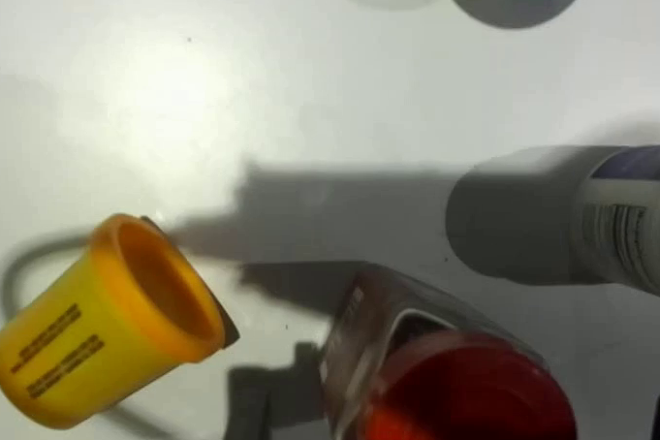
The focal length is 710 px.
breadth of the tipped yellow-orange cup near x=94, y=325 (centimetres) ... 4.0
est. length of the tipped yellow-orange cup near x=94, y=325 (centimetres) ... 6.9
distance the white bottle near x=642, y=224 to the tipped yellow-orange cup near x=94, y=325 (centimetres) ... 15.3
